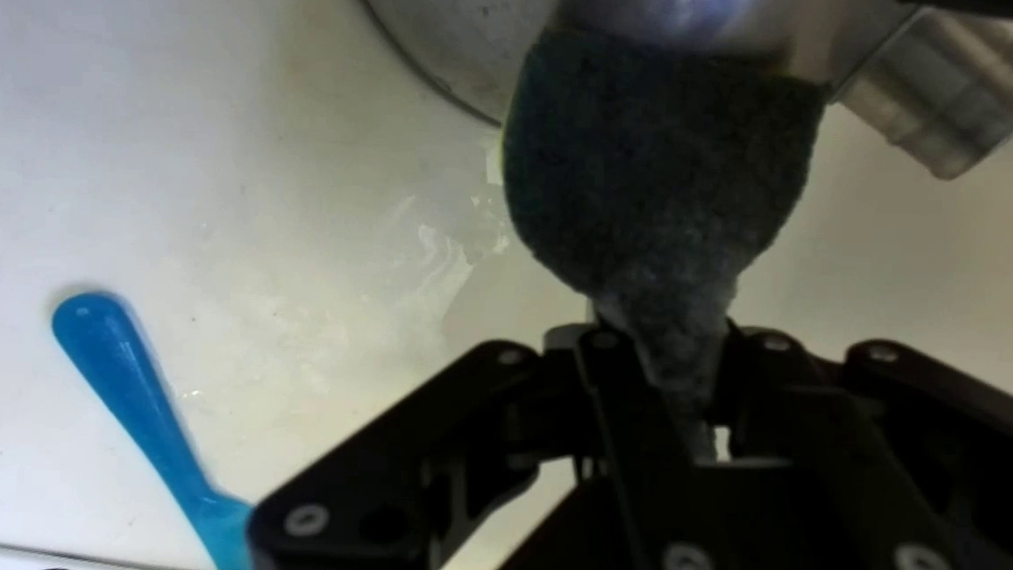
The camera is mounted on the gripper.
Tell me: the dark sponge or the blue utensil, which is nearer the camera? The dark sponge.
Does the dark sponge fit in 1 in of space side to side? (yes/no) No.
